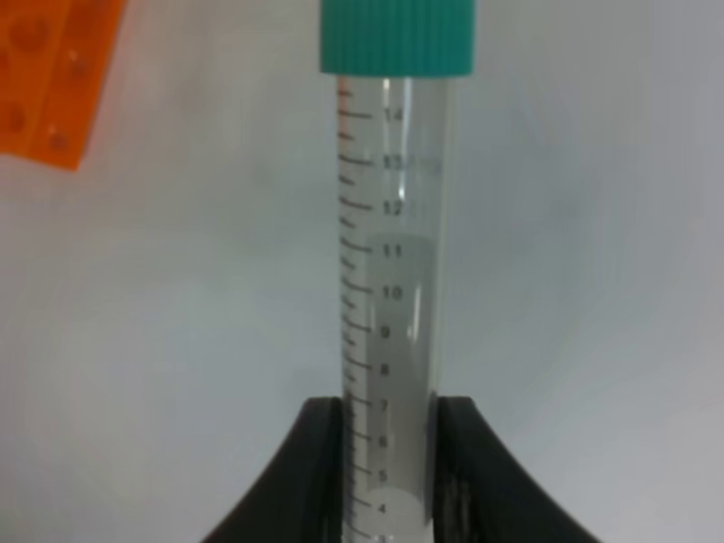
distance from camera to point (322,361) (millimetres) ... 330
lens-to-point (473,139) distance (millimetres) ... 331
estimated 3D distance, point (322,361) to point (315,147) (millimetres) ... 103
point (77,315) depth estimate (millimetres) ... 333
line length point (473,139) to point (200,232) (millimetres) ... 138
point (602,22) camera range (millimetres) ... 332
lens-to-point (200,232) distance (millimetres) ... 333
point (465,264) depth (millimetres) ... 330
